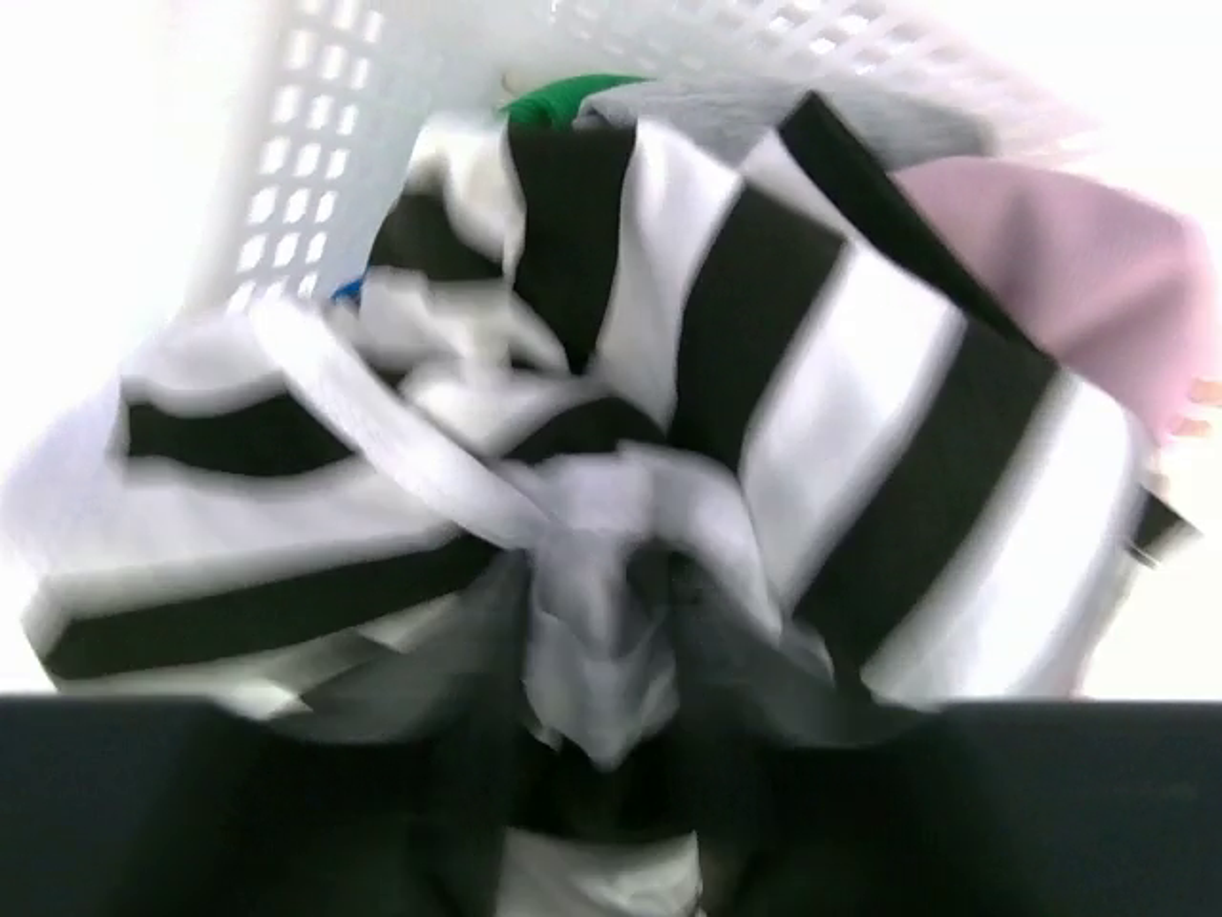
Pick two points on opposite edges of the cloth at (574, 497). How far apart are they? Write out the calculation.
Physical size ≈ 11.0 cm
Edges: (552, 133), (591, 758)
Size in the image = √((591 - 552)² + (758 - 133)²) = 626 px
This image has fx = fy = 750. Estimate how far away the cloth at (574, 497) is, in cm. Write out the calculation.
Distance = focal length × physical size / size in the image = 750 × 11.0 / 626 = 13.2 cm
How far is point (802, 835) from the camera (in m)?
0.062
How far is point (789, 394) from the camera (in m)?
0.112
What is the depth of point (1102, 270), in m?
0.134
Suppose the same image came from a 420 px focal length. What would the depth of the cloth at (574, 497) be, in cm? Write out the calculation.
Distance = focal length × physical size / size in the image = 420 × 11.0 / 626 = 7.4 cm
